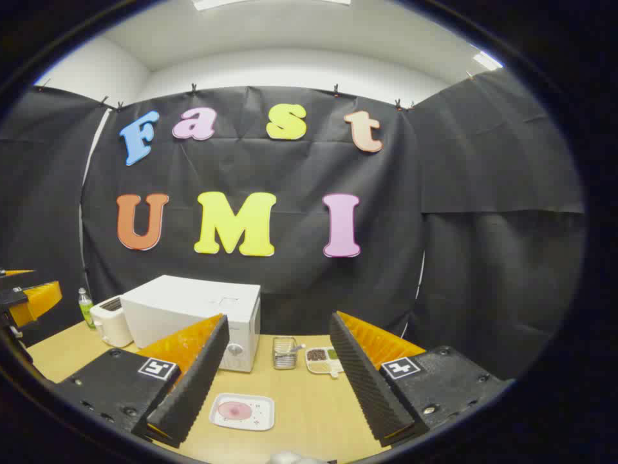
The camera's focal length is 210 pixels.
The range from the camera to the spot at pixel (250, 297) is 623 mm.
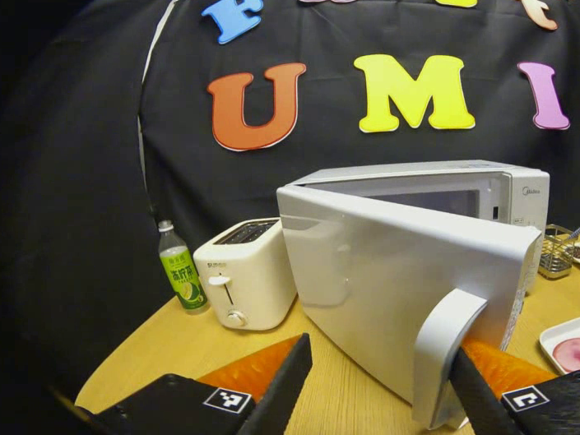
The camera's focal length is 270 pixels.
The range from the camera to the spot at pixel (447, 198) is 324 mm.
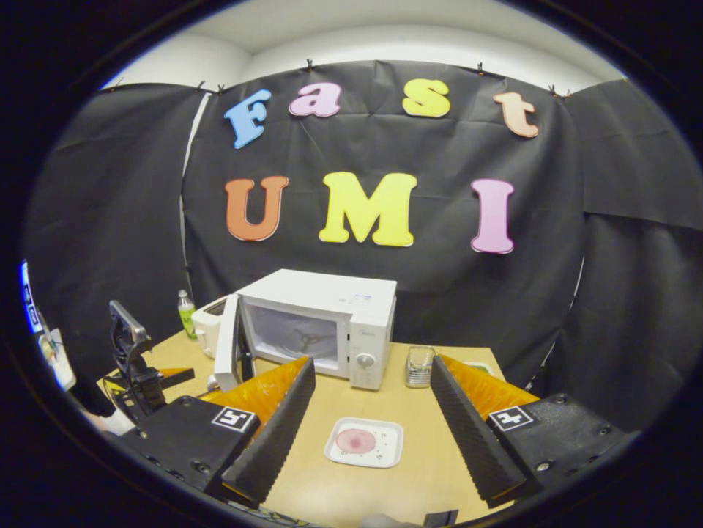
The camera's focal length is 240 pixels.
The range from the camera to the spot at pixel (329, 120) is 798 mm.
